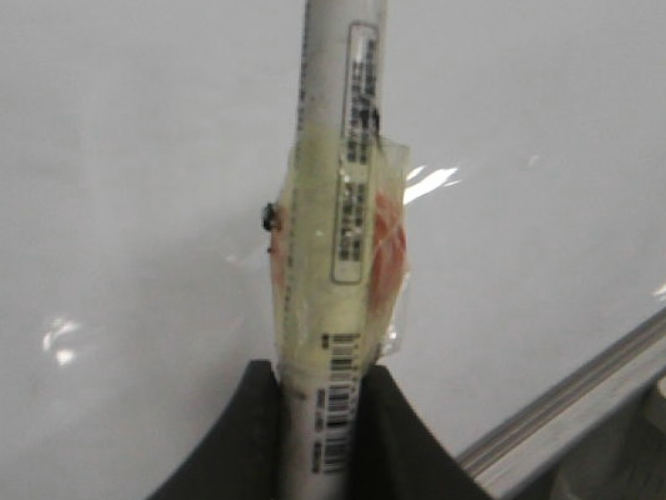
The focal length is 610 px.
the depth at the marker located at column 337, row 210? 9.7 centimetres
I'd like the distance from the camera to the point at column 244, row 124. 17.5 centimetres
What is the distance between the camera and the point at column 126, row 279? 16.1 centimetres
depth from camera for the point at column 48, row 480 15.6 centimetres
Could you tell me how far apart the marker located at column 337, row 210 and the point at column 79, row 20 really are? 9.5 centimetres
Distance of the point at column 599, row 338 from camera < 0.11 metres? No
